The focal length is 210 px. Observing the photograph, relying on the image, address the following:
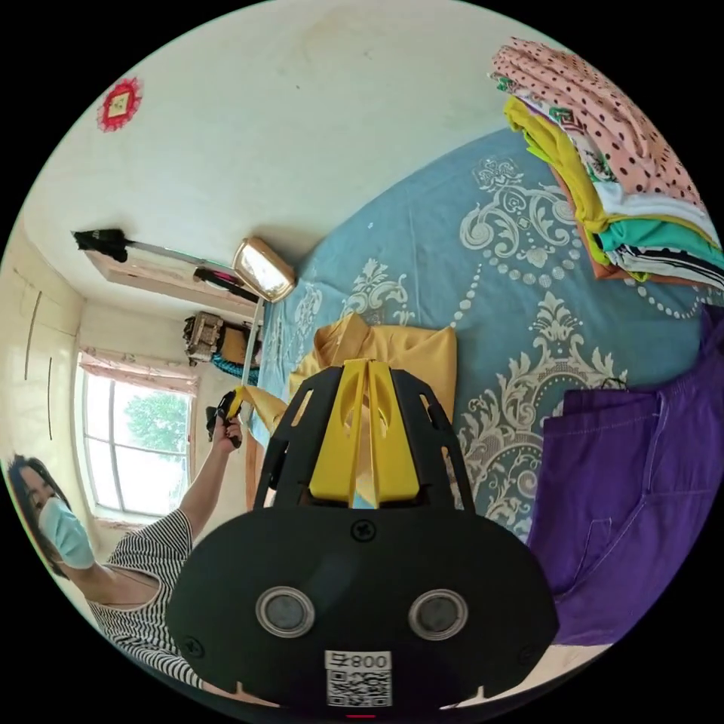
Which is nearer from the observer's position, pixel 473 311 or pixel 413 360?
pixel 473 311

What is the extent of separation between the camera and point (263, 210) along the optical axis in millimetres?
840

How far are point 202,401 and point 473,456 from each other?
14.440 feet

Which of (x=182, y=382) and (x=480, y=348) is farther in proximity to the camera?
(x=182, y=382)

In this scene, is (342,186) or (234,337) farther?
(234,337)

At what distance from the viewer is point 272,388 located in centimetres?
125.8

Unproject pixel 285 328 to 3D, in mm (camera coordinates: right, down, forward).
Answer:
(-507, -261, 1264)

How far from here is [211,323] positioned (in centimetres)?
257.4

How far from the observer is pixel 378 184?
0.670 m

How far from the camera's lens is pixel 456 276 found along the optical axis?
429mm

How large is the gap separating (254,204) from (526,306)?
122.6cm

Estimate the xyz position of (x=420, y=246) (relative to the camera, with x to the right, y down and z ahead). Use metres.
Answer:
(0.151, -0.343, 0.521)

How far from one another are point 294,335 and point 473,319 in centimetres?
95.6

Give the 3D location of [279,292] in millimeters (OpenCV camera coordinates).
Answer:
(-626, -561, 1402)

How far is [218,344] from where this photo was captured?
8.990ft

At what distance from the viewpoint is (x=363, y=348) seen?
608mm

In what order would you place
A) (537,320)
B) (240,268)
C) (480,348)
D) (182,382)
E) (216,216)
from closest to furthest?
(537,320) < (480,348) < (216,216) < (240,268) < (182,382)

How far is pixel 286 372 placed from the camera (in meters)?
1.117

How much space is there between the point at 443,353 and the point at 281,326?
47.29 inches

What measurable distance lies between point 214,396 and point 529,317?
449.4cm

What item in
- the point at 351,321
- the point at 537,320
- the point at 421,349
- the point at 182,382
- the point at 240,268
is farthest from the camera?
the point at 182,382

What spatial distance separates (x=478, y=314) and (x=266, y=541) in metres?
0.448

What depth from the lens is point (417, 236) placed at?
533 millimetres
